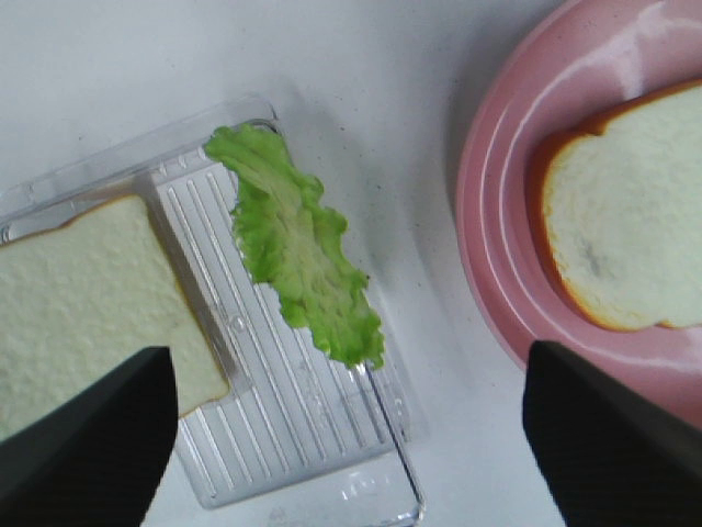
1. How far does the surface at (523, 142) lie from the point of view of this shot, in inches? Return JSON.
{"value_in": 10.0}
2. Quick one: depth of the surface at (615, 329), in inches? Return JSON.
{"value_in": 9.8}
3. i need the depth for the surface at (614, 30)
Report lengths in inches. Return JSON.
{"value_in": 9.6}
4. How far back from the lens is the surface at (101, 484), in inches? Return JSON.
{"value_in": 3.4}
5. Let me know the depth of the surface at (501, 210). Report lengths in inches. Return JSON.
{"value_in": 10.2}
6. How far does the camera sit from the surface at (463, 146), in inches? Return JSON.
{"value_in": 10.3}
